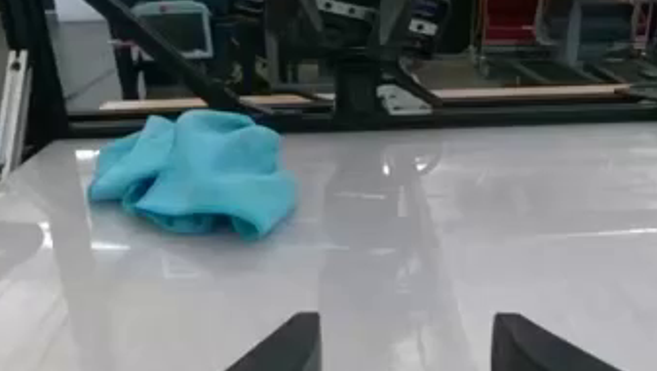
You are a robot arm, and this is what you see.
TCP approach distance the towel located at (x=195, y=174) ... 36 cm
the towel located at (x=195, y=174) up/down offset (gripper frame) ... down 7 cm
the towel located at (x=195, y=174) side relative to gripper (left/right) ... left
